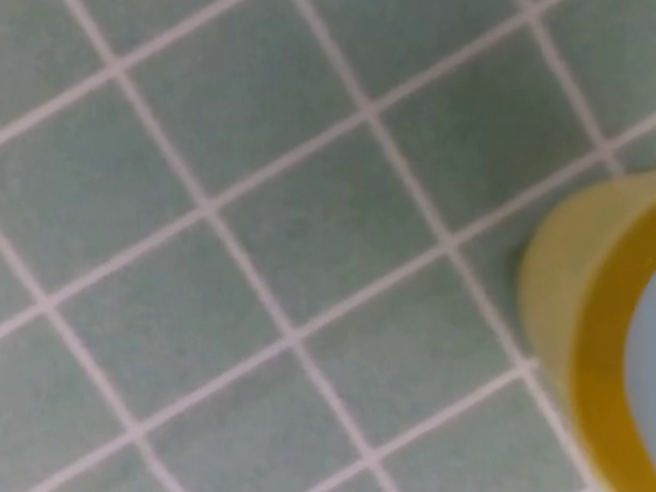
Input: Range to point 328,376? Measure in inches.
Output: 9.9 inches from the camera.
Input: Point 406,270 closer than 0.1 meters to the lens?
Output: nope
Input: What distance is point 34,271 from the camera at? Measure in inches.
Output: The depth is 9.8 inches.
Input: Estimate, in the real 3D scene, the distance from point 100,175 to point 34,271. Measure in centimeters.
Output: Somewhere around 2.9 centimeters.
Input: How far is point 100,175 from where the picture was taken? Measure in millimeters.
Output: About 248 millimeters.
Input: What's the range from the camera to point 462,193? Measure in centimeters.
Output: Roughly 24.9 centimeters.
